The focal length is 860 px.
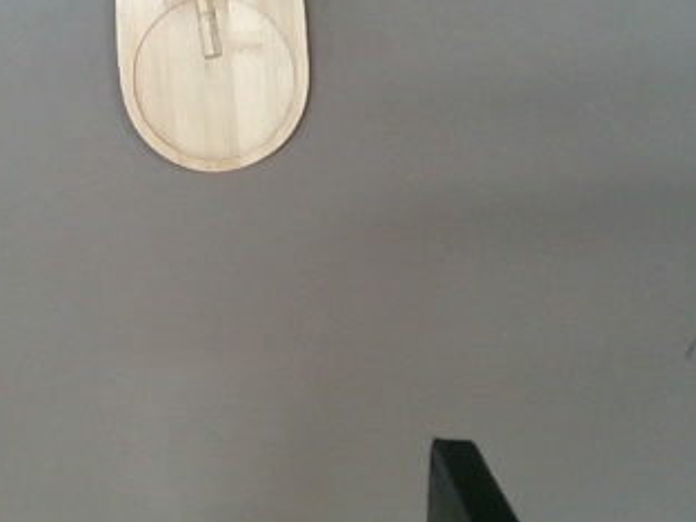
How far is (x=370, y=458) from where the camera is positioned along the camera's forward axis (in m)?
0.722

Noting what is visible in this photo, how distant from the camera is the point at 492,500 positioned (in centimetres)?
13.6

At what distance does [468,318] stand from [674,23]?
0.869ft

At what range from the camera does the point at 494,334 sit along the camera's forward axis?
700mm

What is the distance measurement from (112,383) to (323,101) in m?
0.279

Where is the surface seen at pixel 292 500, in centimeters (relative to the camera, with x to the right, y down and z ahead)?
(-4.7, 19.4, 72.7)

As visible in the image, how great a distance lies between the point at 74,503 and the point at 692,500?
19.75 inches

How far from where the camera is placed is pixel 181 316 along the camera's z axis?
26.43 inches

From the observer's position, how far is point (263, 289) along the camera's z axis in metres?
0.671

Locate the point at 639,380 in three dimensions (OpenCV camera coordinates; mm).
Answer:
(224, 91, 723)

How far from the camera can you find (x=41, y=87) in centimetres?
60.8

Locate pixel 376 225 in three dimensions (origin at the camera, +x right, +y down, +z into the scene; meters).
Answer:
(0.020, -0.028, 0.665)

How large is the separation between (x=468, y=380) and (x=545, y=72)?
246mm

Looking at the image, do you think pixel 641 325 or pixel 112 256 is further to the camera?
pixel 641 325

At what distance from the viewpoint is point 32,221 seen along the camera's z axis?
63.7 centimetres

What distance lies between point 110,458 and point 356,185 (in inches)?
11.79

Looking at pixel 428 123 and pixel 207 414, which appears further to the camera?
pixel 207 414

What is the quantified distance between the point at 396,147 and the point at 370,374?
182mm

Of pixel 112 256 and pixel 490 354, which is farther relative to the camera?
pixel 490 354

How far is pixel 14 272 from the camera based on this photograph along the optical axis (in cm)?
64.8

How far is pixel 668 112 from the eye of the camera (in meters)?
0.662
